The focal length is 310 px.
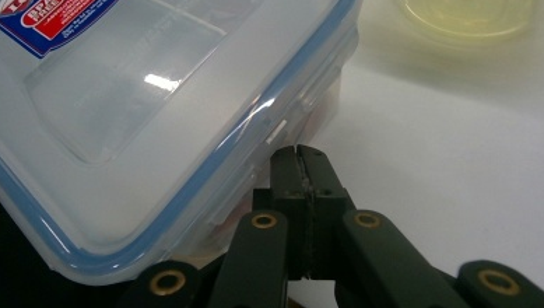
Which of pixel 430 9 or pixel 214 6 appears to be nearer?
pixel 430 9

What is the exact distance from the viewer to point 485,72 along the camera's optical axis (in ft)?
0.496

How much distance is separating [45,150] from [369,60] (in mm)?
189

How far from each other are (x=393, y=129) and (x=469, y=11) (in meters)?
0.085

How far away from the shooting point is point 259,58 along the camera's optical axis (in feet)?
0.575

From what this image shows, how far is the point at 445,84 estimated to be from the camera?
6.00 inches

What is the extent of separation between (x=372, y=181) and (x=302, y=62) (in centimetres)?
7.5

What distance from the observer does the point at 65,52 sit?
0.631ft

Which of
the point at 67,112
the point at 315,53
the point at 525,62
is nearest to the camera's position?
the point at 315,53

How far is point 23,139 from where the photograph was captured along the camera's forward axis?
174mm

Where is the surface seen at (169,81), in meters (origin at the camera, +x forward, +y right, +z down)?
(0.181, -0.061, -0.043)

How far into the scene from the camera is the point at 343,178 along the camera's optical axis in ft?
0.479

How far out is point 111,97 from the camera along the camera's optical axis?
18.3 cm

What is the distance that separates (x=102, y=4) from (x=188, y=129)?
0.365 ft

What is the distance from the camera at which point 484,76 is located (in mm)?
151

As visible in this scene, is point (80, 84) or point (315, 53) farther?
point (80, 84)

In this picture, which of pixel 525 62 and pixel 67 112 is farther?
pixel 67 112

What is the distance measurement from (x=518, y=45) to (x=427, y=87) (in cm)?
5.6

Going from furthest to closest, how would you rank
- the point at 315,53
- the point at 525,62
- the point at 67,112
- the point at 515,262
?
the point at 67,112
the point at 525,62
the point at 515,262
the point at 315,53

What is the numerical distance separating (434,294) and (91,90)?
0.203 metres

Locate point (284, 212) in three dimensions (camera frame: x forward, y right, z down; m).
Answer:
(0.079, 0.003, 0.015)

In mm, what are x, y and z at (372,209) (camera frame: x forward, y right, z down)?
(139, 46, 25)

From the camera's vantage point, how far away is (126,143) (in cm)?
17.1
